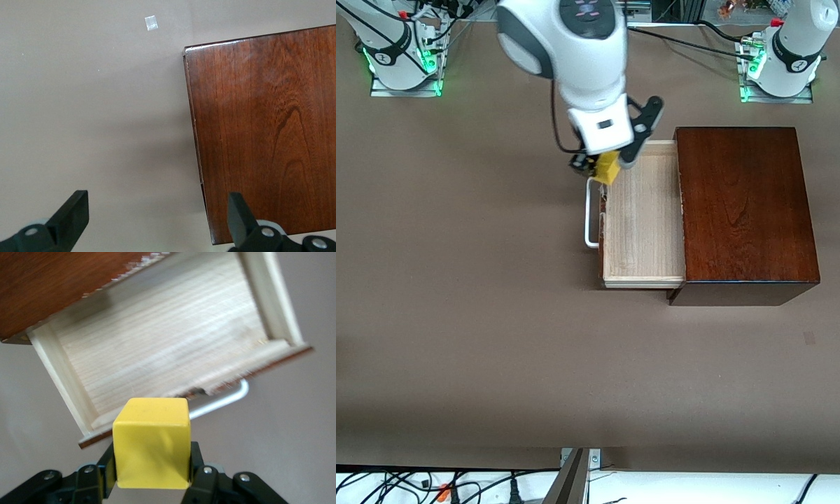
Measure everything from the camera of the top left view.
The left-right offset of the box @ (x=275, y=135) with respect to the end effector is 17 centimeters to the right.
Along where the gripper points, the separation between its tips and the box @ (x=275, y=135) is 21 centimeters.
